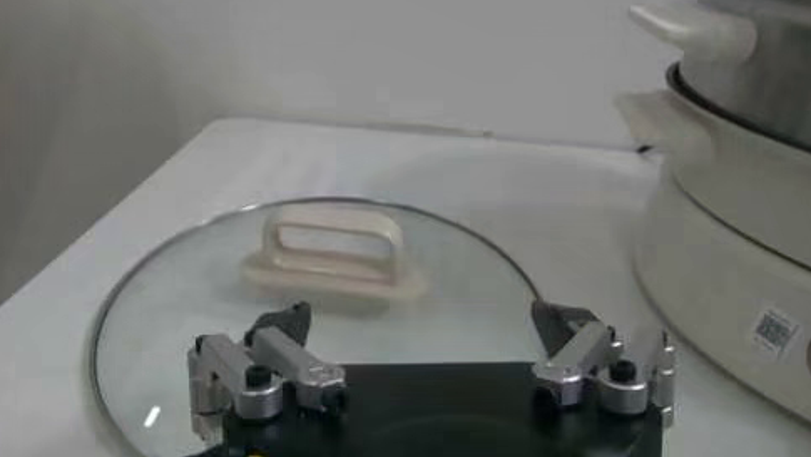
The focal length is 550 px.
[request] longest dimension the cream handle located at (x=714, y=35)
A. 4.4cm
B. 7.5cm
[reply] B
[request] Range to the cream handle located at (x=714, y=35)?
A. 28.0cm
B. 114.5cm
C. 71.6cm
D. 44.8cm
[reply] A
